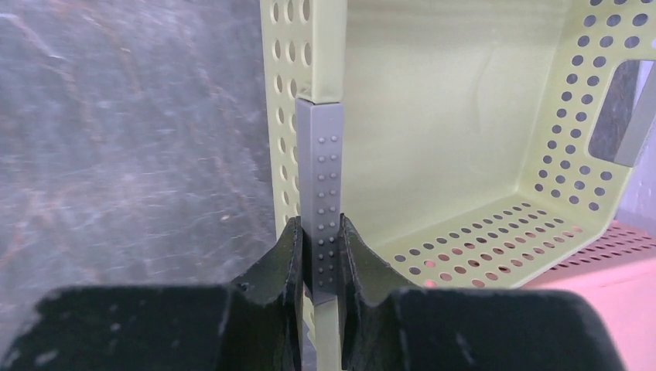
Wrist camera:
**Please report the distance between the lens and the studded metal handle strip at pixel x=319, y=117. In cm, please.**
11.0 centimeters

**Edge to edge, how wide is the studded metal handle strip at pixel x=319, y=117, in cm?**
1.4 centimeters

